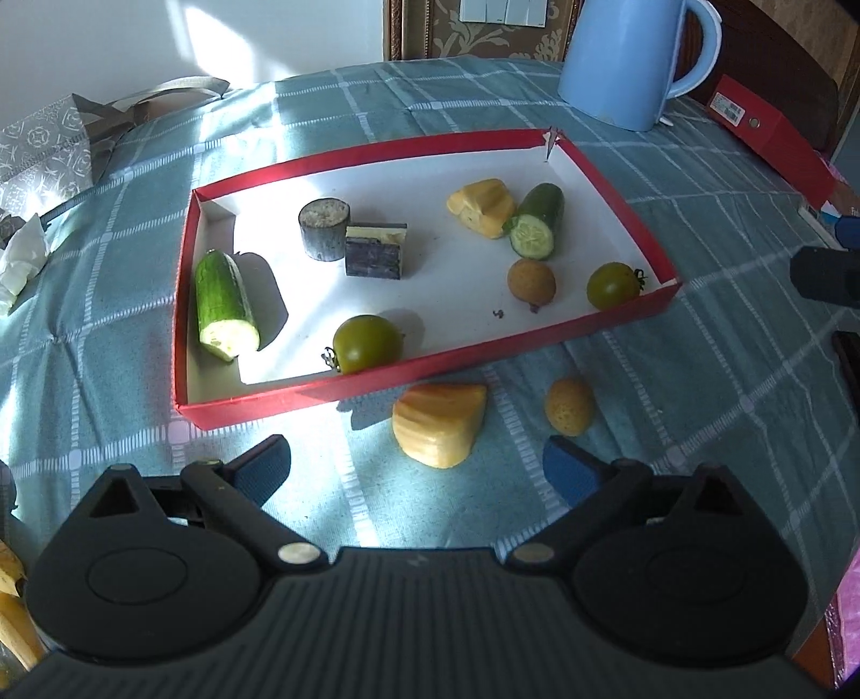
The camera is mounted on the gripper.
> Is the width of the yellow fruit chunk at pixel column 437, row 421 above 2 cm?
yes
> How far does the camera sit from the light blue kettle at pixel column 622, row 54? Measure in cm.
approx. 35.3 cm
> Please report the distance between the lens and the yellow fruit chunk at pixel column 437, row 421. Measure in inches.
approx. 7.1 in
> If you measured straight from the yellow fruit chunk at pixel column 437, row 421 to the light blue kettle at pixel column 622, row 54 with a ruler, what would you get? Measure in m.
approx. 0.494 m
